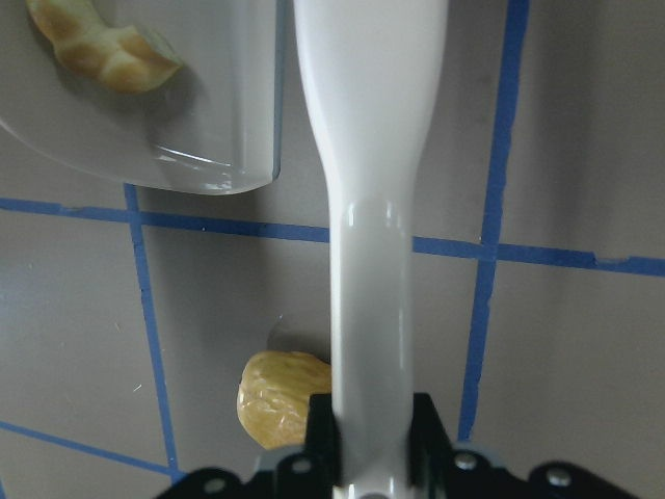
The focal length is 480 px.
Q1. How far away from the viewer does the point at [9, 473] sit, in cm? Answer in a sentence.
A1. In this image, the depth of the point at [9, 473] is roughly 51.4 centimetres.

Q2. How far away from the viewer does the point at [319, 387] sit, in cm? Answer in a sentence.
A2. In this image, the depth of the point at [319, 387] is roughly 29.9 centimetres.

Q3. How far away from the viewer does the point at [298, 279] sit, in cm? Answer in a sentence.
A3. In this image, the depth of the point at [298, 279] is roughly 31.8 centimetres.

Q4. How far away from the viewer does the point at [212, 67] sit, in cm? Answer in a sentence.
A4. In this image, the depth of the point at [212, 67] is roughly 28.2 centimetres.

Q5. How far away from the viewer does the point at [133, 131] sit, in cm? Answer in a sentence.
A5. In this image, the depth of the point at [133, 131] is roughly 31.0 centimetres.

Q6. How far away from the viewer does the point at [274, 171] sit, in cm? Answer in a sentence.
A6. In this image, the depth of the point at [274, 171] is roughly 29.6 centimetres.

